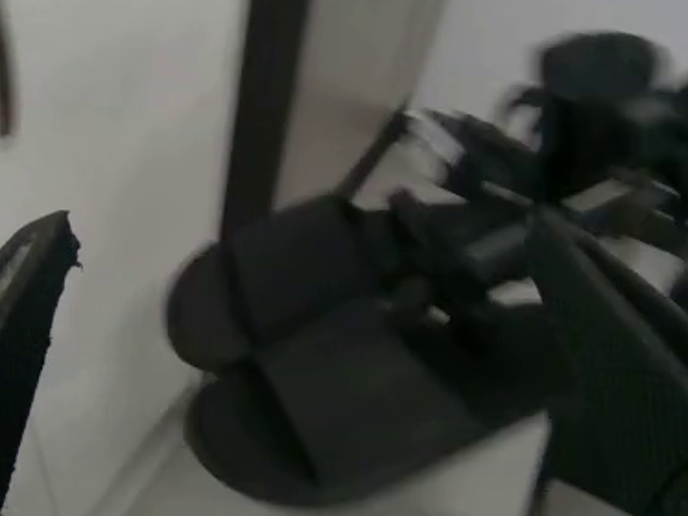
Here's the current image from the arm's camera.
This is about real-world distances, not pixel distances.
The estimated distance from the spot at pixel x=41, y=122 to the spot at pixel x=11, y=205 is 0.058 meters.
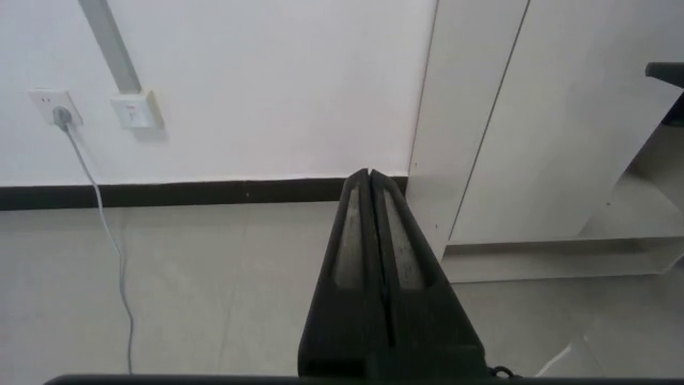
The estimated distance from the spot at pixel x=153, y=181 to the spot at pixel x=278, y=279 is 0.404 meters.
